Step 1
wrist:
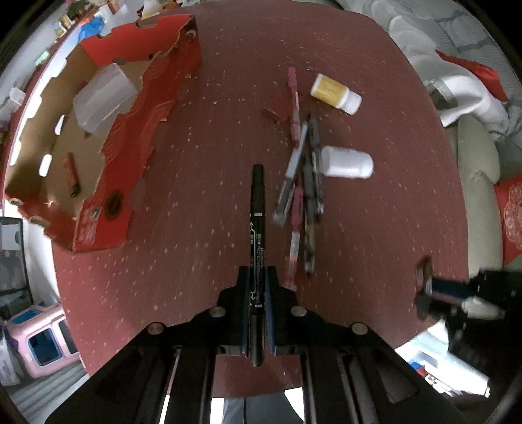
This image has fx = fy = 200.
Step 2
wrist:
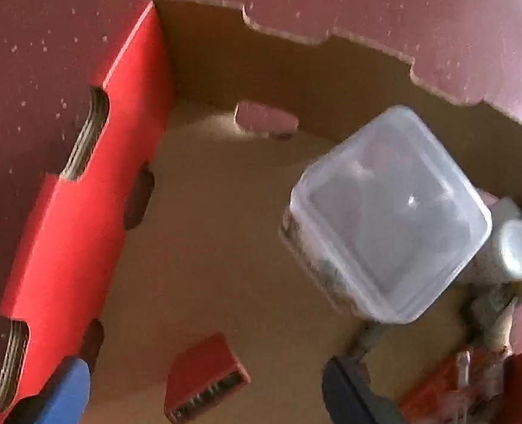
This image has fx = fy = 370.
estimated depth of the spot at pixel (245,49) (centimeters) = 17.0
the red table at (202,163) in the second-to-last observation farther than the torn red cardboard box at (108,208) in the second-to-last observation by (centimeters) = 6.9
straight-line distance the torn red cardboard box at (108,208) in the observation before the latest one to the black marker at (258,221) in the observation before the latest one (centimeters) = 14.2
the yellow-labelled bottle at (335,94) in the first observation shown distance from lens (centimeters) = 19.7
